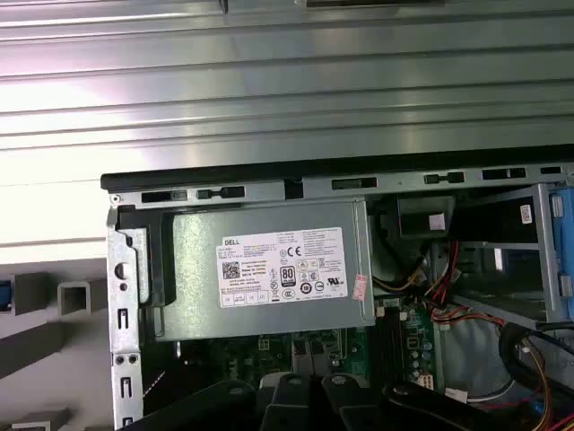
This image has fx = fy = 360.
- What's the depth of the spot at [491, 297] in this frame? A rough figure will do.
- 30 cm
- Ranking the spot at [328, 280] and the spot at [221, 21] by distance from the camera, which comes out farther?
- the spot at [221, 21]
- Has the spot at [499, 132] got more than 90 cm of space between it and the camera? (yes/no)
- no
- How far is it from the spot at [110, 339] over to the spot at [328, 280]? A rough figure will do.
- 13 cm
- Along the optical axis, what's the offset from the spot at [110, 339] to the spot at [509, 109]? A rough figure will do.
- 19 cm
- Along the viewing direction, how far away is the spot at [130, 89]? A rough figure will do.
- 38 cm
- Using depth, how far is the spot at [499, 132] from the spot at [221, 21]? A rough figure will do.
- 33 cm
